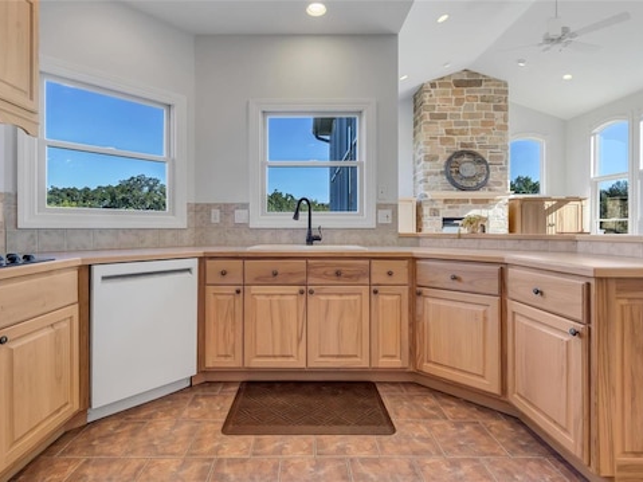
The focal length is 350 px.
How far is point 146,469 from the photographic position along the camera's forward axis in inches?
56.5

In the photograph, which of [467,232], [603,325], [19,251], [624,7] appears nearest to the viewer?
[603,325]

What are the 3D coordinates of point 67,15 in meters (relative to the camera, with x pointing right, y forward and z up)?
(-1.58, 2.09, 1.40)

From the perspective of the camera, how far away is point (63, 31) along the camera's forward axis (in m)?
2.09

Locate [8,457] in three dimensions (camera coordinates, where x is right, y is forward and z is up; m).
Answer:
(-1.14, 1.22, -0.79)

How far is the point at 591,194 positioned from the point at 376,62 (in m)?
7.12

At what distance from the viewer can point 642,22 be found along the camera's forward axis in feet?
15.5

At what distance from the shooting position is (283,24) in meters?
2.64

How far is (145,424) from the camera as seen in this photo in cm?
175

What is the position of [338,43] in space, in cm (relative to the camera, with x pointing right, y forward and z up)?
(13, 279, 156)

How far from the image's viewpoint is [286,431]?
173 centimetres

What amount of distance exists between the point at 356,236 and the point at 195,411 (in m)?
1.65

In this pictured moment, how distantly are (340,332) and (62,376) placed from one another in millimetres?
1458

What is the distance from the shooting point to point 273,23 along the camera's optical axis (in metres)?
2.61

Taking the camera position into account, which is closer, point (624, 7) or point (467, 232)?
point (467, 232)

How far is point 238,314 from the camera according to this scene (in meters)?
2.17

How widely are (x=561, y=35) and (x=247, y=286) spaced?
4.97 metres

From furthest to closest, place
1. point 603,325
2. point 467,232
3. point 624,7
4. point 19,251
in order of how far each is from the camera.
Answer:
point 624,7 > point 467,232 > point 19,251 > point 603,325

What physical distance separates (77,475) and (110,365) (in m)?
0.51

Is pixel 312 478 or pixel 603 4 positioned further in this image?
pixel 603 4

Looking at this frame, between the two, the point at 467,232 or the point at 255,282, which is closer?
the point at 255,282

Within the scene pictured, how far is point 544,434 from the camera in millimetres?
1688

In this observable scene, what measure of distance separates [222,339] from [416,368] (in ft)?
4.04
